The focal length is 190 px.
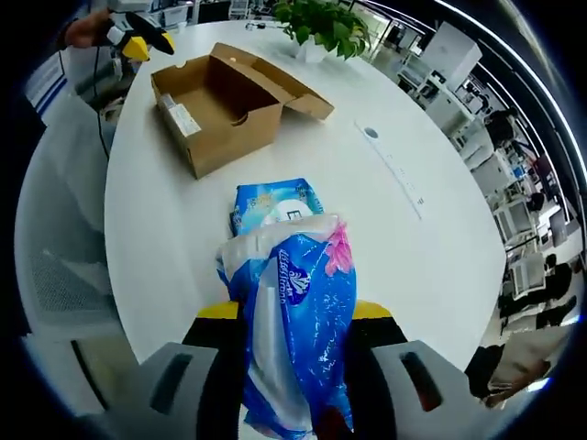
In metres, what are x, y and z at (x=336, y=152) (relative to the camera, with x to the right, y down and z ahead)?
(0.084, -0.130, 0.368)

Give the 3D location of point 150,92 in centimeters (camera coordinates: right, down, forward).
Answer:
(-40.1, -35.0, 34.2)

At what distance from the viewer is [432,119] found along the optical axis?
206.5 centimetres

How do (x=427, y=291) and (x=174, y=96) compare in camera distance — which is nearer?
(x=427, y=291)

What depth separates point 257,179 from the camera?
30.0 cm

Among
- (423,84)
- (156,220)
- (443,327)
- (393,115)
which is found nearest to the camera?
(156,220)

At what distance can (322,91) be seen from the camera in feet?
1.564

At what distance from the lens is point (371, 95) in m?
0.561

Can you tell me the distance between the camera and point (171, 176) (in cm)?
26.5

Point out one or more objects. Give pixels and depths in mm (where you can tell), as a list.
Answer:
- potted plant (316, 27)
- white strip (184, 119): 238 mm
- shoe box (219, 101): 359 mm
- table (385, 247): 305 mm
- blue-and-white soft pack (292, 344): 66 mm

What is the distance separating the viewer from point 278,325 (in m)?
0.071

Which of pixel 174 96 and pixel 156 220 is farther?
pixel 174 96

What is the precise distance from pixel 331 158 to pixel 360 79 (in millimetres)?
566

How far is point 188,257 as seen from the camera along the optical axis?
0.743ft

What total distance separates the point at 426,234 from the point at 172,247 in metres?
0.463

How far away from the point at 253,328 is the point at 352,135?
0.441 m

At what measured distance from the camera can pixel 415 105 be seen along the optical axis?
68.4cm

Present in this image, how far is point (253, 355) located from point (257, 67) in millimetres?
602
